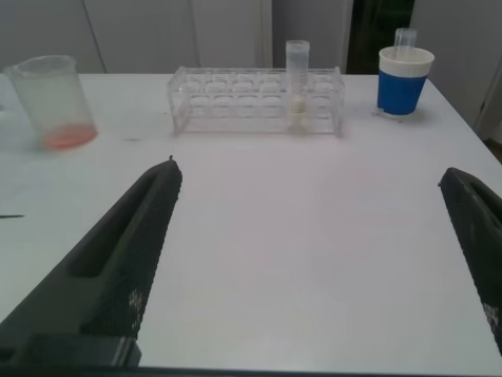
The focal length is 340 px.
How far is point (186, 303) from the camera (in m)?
0.280
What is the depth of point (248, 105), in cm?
47.6
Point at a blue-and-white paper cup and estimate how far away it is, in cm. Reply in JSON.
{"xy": [403, 74], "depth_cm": 48.0}
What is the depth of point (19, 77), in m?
0.408
